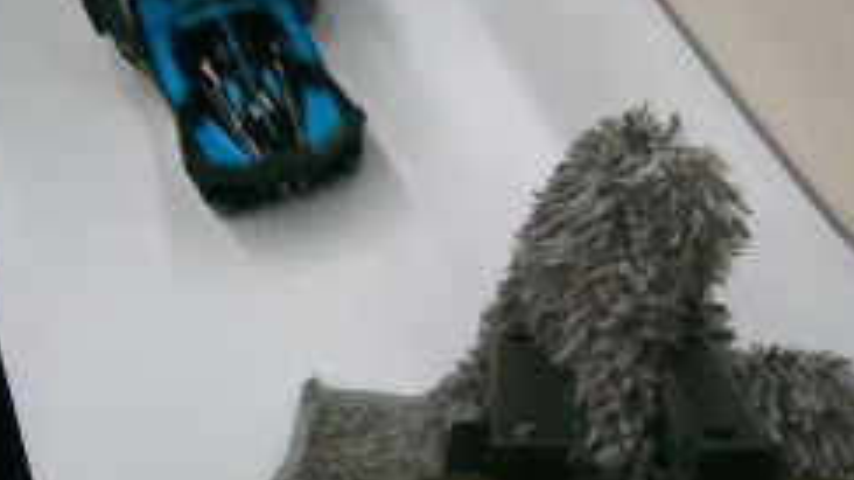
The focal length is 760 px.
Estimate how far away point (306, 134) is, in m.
0.286
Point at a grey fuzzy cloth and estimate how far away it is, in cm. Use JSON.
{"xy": [631, 240], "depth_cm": 9.7}
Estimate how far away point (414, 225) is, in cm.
30.1
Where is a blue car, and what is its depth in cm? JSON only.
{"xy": [271, 120], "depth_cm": 28.8}
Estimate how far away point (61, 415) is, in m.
0.254
